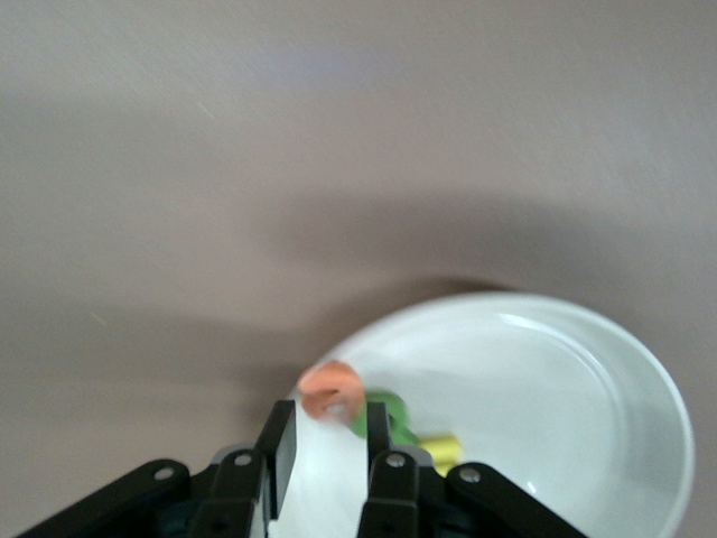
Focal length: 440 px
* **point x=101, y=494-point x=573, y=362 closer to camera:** point x=101, y=494
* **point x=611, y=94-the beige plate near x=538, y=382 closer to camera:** point x=611, y=94
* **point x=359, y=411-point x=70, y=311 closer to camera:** point x=359, y=411
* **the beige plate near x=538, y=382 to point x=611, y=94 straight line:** 13.1 cm
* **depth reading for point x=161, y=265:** 18.8 cm
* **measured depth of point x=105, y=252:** 18.5 cm
